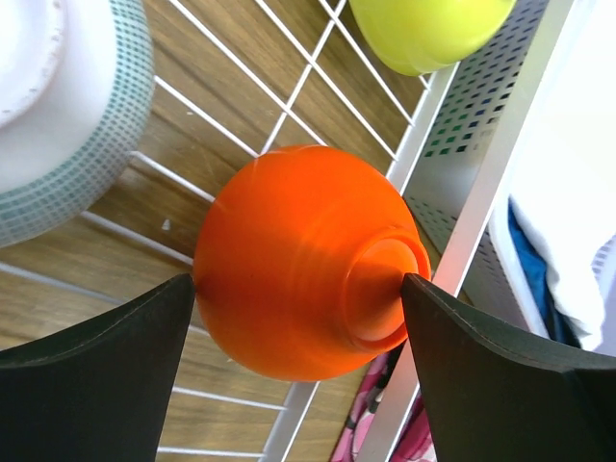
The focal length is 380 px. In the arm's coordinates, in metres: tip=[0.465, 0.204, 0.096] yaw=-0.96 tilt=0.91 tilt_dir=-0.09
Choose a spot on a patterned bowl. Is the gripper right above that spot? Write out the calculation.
Patterned bowl: at (71, 125)
Spot straight below the gripper: (295, 282)
Error right in the image ≈ -0.071 m
Error up in the image ≈ 0.057 m
Image right, in the arm's axes = (cos(yaw), sin(yaw)) = (cos(-0.96), sin(-0.96)) = (0.574, -0.819)
Image up, in the arm's axes = (-sin(yaw), cos(yaw)) = (0.819, 0.574)
Move = error right × image right + error up × image up = -0.071 × (0.574, -0.819) + 0.057 × (0.819, 0.574) = (0.006, 0.091) m
Target = tip + move = (0.465, 0.204) + (0.006, 0.091) = (0.471, 0.295) m
Length of the move = √(0.006² + 0.091²) = 0.091 m
Lined up (within 0.02 m)? 0.091 ≥ 0.02, so no
